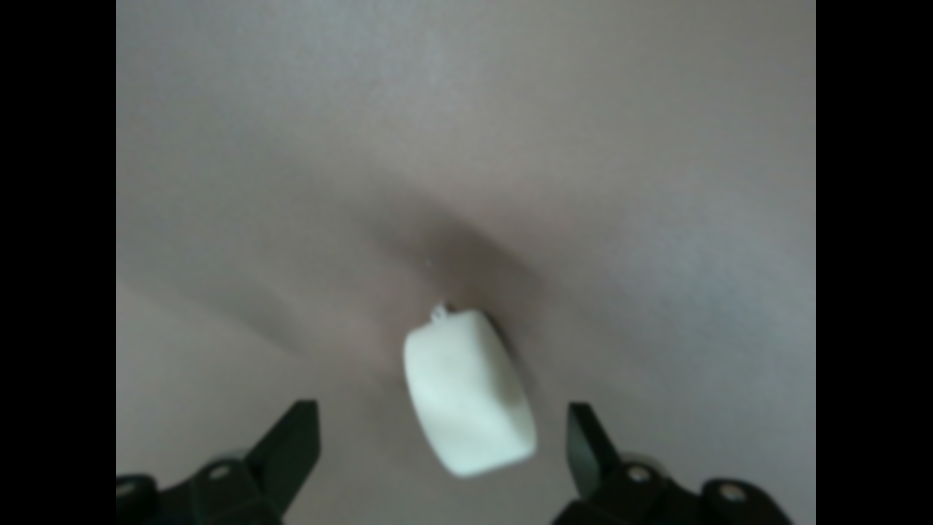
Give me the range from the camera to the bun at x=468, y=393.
16 cm

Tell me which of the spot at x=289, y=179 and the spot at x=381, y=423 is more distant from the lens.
the spot at x=381, y=423

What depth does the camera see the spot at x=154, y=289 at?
19 cm

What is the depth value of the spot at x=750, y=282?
17 cm

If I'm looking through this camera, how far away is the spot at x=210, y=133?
17 cm

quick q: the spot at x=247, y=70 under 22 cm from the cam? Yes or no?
yes

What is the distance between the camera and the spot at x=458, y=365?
16 cm

